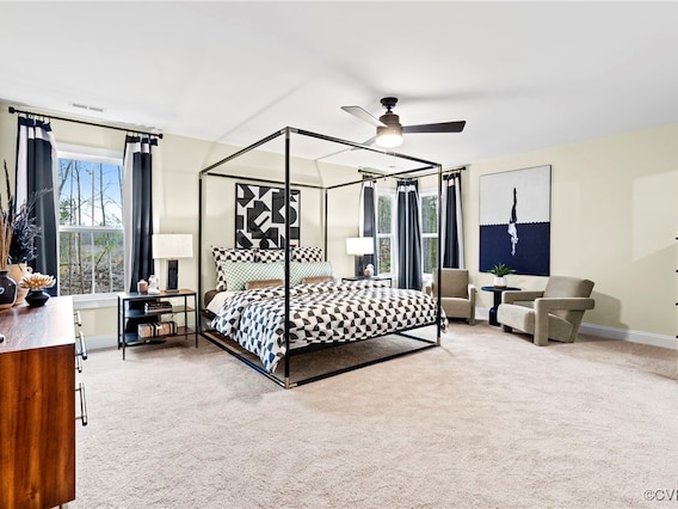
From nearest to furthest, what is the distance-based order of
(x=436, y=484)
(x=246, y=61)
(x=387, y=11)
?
(x=436, y=484)
(x=387, y=11)
(x=246, y=61)

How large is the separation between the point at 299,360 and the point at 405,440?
1.83 metres

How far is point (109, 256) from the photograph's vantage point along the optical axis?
462cm

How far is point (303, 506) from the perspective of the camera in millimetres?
1780

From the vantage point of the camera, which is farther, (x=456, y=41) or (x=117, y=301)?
(x=117, y=301)

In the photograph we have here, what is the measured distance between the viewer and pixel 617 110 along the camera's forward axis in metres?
4.04

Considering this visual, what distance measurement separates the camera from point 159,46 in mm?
2743

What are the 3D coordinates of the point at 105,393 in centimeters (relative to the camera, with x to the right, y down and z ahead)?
(-191, 113, 307)

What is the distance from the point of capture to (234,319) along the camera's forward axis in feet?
12.3

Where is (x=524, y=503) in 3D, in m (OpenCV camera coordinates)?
(0.88, 1.18, 1.80)

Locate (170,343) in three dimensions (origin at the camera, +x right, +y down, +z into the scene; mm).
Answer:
(-2072, 1090, 4617)

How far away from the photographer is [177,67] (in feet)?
10.1

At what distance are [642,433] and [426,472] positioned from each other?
1557mm

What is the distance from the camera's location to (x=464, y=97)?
3.66 m

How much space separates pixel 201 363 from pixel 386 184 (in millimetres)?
4880

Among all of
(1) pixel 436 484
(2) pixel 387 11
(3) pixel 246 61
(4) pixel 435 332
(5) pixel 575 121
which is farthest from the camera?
(4) pixel 435 332

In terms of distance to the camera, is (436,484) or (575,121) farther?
(575,121)

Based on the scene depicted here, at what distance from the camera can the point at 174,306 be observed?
480 centimetres

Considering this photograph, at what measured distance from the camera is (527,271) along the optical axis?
19.4 ft

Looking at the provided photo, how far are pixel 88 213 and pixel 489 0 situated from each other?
15.1 ft

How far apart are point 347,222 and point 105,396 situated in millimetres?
4571

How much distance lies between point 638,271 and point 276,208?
4.92 m

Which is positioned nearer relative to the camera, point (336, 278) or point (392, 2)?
point (392, 2)
